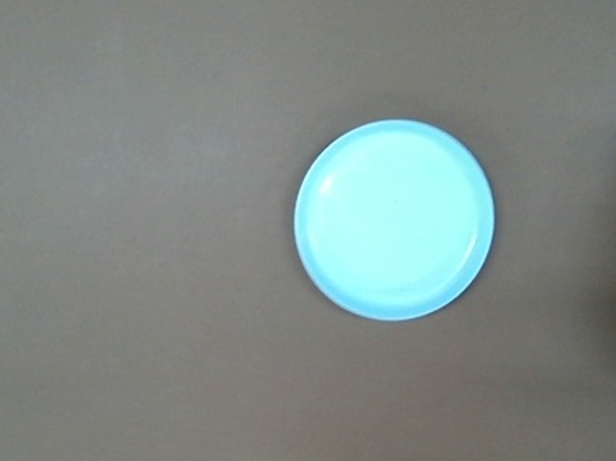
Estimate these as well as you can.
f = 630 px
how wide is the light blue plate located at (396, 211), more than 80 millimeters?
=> Yep
